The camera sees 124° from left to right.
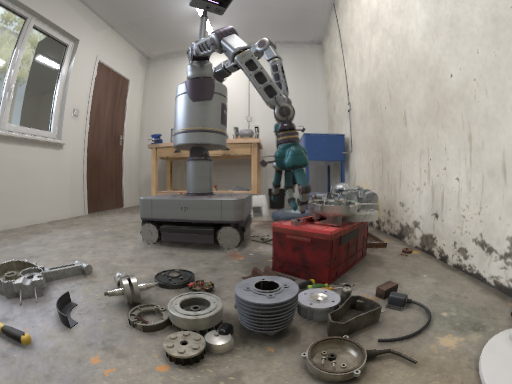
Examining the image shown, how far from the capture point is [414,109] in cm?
105.5

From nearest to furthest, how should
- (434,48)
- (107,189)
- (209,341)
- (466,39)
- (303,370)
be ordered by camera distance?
1. (303,370)
2. (209,341)
3. (466,39)
4. (434,48)
5. (107,189)

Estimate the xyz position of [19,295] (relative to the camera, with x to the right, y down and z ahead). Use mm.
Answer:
(-757, 331, 429)

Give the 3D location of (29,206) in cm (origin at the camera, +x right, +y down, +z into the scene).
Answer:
(-212.1, 13.6, 148.8)

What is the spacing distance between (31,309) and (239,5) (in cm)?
332.9

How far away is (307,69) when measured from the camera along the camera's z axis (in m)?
3.27

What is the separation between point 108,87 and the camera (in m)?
2.60

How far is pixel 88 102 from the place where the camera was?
2.25 metres

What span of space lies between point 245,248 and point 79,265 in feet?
2.76

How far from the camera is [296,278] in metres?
0.84

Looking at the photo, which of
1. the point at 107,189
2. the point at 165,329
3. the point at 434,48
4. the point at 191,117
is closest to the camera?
the point at 165,329

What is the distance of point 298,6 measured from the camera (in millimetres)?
2313

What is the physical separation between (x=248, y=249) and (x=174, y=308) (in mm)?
750

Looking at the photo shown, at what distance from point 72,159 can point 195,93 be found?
6.270 feet

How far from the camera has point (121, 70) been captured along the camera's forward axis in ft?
9.23

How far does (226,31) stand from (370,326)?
3.739 feet

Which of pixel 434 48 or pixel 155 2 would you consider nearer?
pixel 434 48

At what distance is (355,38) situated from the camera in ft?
5.81

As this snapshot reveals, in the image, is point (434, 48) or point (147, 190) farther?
point (147, 190)

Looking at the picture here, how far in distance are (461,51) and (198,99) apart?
137.5 centimetres

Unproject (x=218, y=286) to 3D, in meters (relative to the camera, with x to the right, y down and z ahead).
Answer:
(-0.131, 0.330, 0.774)

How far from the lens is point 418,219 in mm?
1072

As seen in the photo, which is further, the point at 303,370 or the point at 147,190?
the point at 147,190
